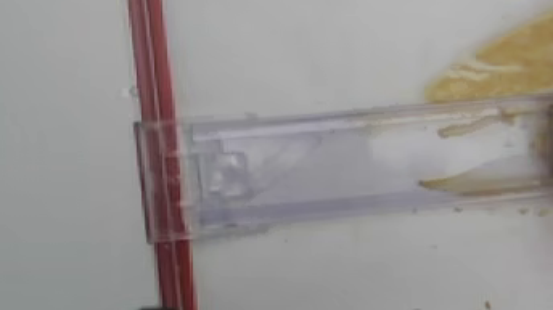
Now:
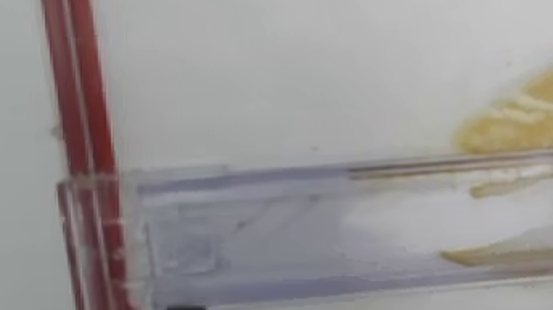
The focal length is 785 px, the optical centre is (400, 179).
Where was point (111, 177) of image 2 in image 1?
[171, 121]
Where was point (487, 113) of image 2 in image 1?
[448, 72]
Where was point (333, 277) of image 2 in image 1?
[336, 201]
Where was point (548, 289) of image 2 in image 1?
[503, 211]
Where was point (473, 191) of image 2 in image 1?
[440, 132]
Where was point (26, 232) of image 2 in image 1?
[108, 165]
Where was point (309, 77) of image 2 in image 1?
[316, 47]
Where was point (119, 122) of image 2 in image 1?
[179, 81]
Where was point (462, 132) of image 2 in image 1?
[429, 87]
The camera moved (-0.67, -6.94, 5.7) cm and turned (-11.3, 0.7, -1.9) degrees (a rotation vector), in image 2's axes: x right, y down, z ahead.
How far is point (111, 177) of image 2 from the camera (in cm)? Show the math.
Same point in image 1: (171, 121)
Lens distortion: small
Corrected for the turn = (171, 121) rotated by (11.3, -0.7, 1.9) degrees = (157, -48)
Parallax in y = -48 - 177 = -225 px
Pixels from centre = -48 - 179 = -227 px
Depth = (focal length * move down - pixels from centre * move ahead) / parallax = (785 * (-6.94) - (-227) * 5.7) / (-225) = (-5447.9 - (-1293.9)) / (-225) = -4154 / (-225) = 18.5 cm
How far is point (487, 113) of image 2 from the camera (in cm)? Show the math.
Same point in image 1: (448, 72)
Lens distortion: small
Corrected for the turn = (448, 72) rotated by (11.3, -0.7, 1.9) degrees = (447, -90)
Parallax in y = -90 - 113 = -203 px
Pixels from centre = -90 - 179 = -269 px
Depth = (focal length * move down - pixels from centre * move ahead) / parallax = (785 * (-6.94) - (-269) * 5.7) / (-203) = (-5447.9 - (-1533.3)) / (-203) = -3914.6 / (-203) = 19.3 cm
